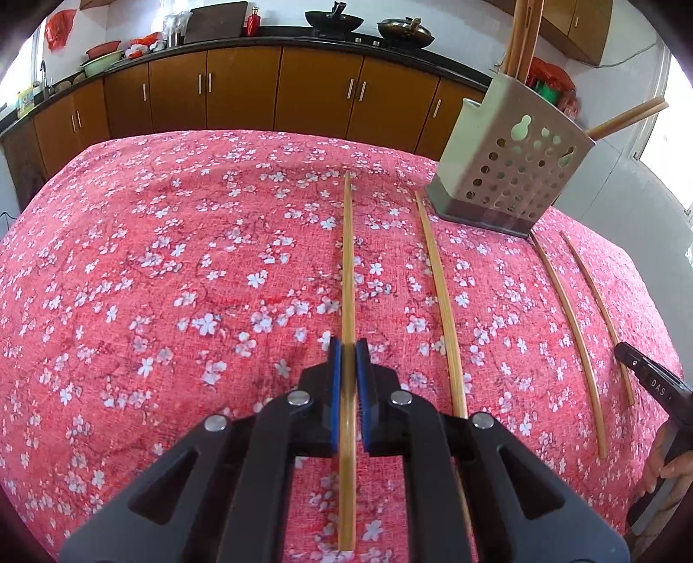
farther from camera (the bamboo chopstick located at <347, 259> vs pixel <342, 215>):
pixel <342, 215>
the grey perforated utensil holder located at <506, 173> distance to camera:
186 millimetres
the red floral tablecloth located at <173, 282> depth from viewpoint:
132 millimetres
